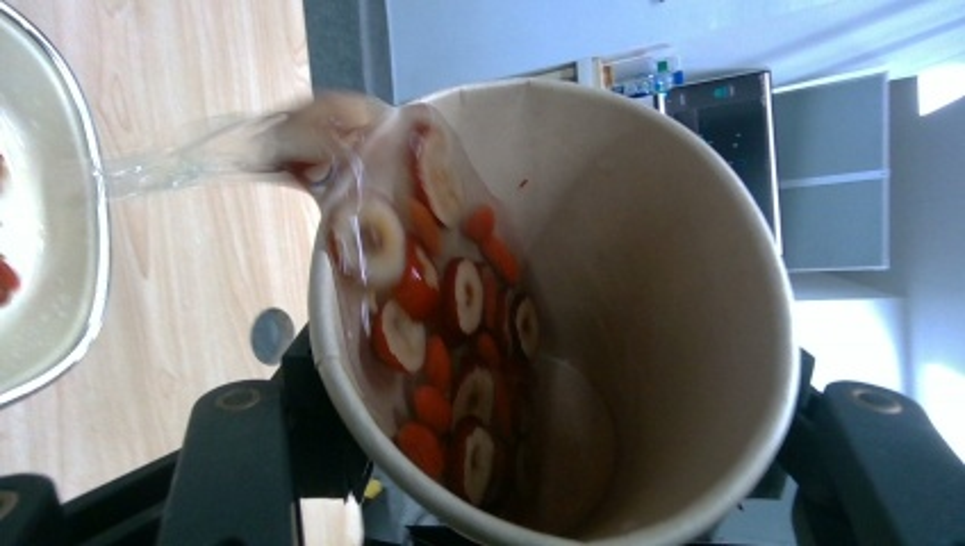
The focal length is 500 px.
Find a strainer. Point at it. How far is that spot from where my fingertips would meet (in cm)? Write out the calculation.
Where the fingertips would meet: pixel (520, 301), depth ≈ 11.2 cm
Strainer: pixel (69, 228), depth ≈ 19.0 cm
Ahead = object depth − fingertip depth = 19.0 − 11.2 = 7.8 cm
Right of the fingertips ≈ -16.8 cm
Down from the fingertips ≈ -2.4 cm
Straight-line distance = √(ahead² + right² + down²) = √(7.8² + (-16.8)² + (-2.4)²) = 18.7 cm
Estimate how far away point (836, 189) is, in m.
1.807
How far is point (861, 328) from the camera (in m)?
2.081
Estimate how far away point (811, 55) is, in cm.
149.3
